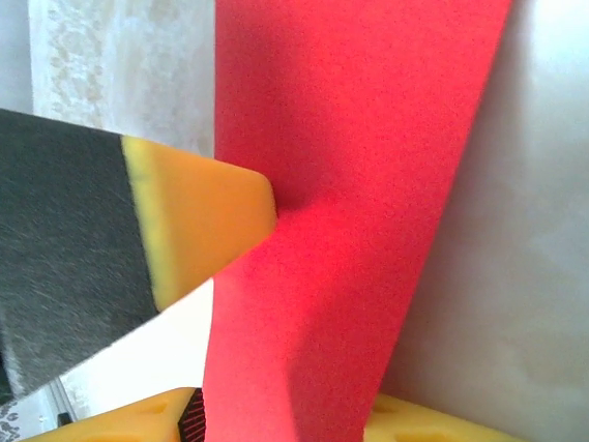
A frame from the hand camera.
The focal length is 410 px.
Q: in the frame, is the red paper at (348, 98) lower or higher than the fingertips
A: higher
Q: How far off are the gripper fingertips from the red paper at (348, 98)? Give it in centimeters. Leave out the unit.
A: 7.1
